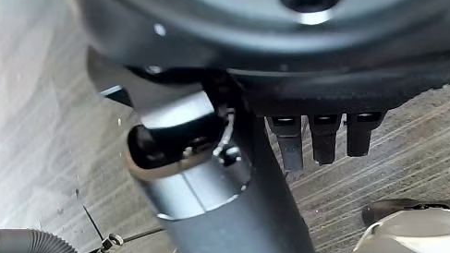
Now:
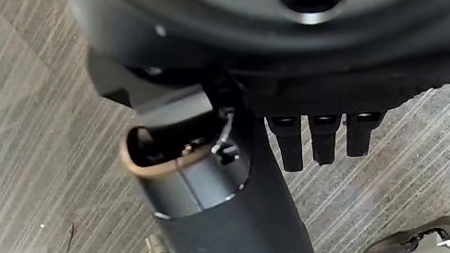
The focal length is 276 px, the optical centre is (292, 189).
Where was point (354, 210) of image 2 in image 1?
[382, 167]
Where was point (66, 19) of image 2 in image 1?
out of view
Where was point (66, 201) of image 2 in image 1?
hidden
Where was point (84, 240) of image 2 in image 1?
hidden
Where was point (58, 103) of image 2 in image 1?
out of view
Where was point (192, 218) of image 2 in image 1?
on the gripper
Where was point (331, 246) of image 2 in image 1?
[348, 191]
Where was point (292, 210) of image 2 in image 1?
on the gripper
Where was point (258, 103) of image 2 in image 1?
on the gripper
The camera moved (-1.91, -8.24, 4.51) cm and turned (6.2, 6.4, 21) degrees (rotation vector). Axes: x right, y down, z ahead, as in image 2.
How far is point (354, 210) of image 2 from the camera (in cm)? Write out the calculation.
Match in image 1: (382, 167)
Lens distortion: small
With the camera's turn undone = (382, 167) rotated by (-6.2, -6.4, -21) degrees = (341, 172)
Parallax in y = 172 - 210 = -38 px
Pixels from centre = 172 - 189 = -17 px
Depth = (focal length * move down - pixels from centre * move ahead) / parallax = (276 * (-8.24) - (-17) * 4.51) / (-38) = (-2274.24 - (-76.67)) / (-38) = -2197.57 / (-38) = 57.8 cm
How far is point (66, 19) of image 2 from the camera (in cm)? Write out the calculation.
Match in image 1: out of view, so can't triangulate
Depth ≈ 78.5 cm
